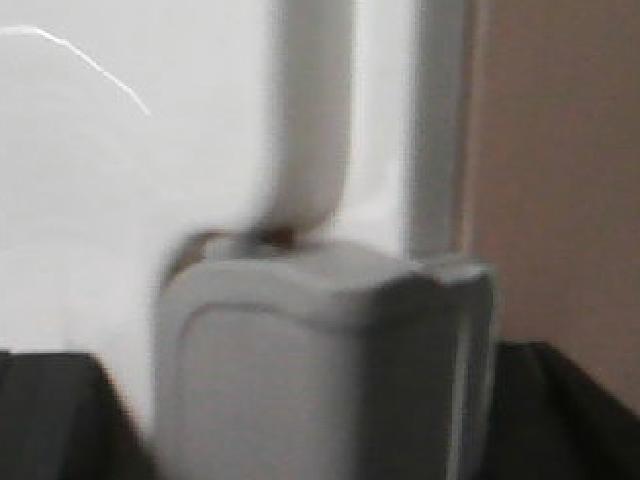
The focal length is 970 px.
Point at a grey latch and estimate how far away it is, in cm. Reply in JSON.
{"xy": [323, 367], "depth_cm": 7.7}
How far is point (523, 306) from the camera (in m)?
0.101
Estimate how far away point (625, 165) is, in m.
0.106
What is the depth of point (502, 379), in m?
0.095
